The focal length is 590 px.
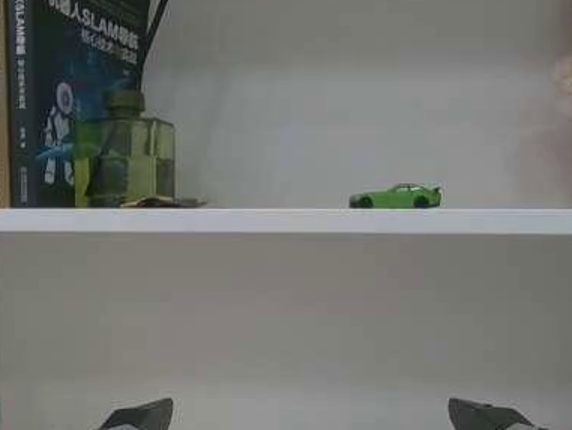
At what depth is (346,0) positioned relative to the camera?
0.684 m

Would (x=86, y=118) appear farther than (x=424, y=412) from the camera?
No

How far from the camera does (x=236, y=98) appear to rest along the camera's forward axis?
69.8cm

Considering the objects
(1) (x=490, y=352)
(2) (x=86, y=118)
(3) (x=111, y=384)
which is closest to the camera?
(2) (x=86, y=118)

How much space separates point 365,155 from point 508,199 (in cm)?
16.6

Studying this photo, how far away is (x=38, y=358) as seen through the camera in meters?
0.721

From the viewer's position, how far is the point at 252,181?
0.694 meters

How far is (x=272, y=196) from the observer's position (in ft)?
2.268

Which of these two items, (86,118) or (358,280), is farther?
(358,280)

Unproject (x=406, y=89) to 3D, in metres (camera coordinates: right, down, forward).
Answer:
(0.134, -0.139, 0.677)

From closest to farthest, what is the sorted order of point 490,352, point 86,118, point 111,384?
point 86,118 → point 490,352 → point 111,384

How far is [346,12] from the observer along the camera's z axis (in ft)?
2.246

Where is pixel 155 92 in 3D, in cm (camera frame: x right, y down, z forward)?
(-15.3, -14.2, 70.8)

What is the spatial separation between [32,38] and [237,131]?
0.242 meters

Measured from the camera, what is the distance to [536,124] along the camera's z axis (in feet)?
2.173

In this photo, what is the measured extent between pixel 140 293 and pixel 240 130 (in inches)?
9.03

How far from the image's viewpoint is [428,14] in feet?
2.215

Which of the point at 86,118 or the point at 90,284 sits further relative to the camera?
the point at 90,284

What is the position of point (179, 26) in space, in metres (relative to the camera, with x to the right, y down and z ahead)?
(-0.123, -0.216, 0.705)

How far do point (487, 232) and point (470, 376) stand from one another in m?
0.299

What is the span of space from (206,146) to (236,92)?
2.79 inches

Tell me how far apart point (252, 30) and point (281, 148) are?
0.136 metres

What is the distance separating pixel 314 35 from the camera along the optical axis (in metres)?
0.689
